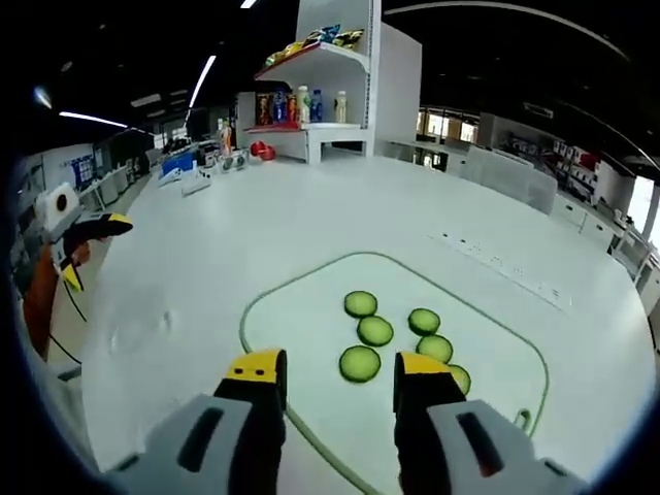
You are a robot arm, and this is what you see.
Operator: What's the camera's distance to the cutting board at pixel (309,308) in cm?
Robot: That's 20.7cm.
Operator: Please tell me the depth of the spot at pixel (435,252) as seen from the camera. [cm]
Robot: 31.1cm from the camera.
Operator: Who's farther from the camera here, the spot at pixel (387,112) or the spot at pixel (172,330)?
Robot: The spot at pixel (387,112) is further away.
Operator: Is the spot at pixel (185,107) out past 300cm from the camera? (yes/no)
Robot: Yes
Operator: Is it the spot at pixel (435,374) or the spot at pixel (216,344) that's closer to the camera?
Robot: The spot at pixel (435,374) is closer.
Operator: For the log: distance between the cutting board at pixel (309,308) and the spot at pixel (435,252) in cm?
Robot: About 20.9cm.
Operator: How far back from the lens is the spot at pixel (264,105) in cm?
Robot: The camera is 104.0cm from the spot at pixel (264,105).
Operator: How far does the spot at pixel (387,112) sit from the spot at pixel (264,105) in cm?
Robot: ~184.7cm
